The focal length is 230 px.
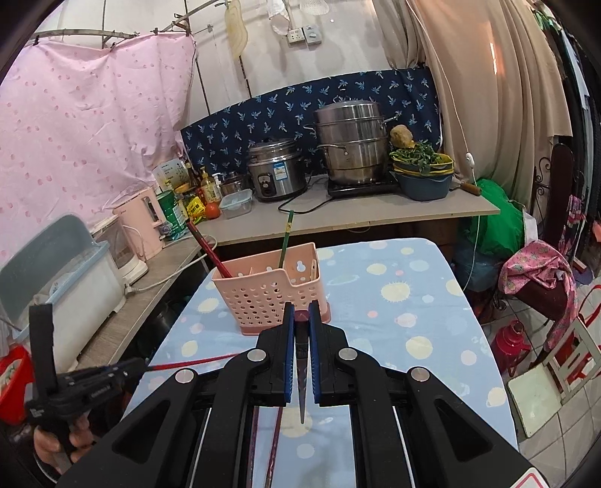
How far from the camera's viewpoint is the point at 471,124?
76.7 centimetres

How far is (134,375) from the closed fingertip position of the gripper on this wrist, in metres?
0.231

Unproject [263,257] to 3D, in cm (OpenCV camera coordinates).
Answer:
(-7.2, 0.9, 42.6)

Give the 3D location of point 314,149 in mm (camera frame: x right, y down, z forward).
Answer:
(65, -553, 1162)

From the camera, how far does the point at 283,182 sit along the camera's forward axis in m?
0.974

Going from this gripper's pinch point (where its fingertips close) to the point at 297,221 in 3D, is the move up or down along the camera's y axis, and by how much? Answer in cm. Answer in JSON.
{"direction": "up", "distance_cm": 14.3}

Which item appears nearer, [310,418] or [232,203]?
[310,418]

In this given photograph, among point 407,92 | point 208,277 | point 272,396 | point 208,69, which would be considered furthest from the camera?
point 208,69

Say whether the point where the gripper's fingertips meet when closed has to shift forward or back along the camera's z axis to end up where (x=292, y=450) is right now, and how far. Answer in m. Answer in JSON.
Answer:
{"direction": "forward", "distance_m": 0.105}

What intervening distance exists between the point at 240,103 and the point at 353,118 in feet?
2.241

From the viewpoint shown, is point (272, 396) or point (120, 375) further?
point (120, 375)

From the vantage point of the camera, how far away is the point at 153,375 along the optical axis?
0.379 meters

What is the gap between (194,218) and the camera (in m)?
1.029

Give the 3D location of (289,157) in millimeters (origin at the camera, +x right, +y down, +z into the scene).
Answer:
(-54, -409, 942)

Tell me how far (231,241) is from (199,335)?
39.1 centimetres

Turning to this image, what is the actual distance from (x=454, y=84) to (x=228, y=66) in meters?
1.222

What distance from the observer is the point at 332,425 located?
258mm

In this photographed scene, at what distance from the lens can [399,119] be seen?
94.9 cm

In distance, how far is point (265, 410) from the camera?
0.298 metres

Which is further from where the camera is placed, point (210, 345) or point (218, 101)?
point (218, 101)

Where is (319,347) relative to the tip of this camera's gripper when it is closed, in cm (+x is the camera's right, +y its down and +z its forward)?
(0.5, -0.1, -4.7)

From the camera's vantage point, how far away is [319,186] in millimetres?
1100

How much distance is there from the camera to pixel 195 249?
0.727m

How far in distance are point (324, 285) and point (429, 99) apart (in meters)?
1.048

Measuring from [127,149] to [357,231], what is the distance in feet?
3.565

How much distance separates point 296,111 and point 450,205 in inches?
33.69

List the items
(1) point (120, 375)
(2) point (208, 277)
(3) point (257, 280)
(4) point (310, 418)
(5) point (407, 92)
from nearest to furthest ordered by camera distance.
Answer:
(1) point (120, 375) → (4) point (310, 418) → (3) point (257, 280) → (2) point (208, 277) → (5) point (407, 92)
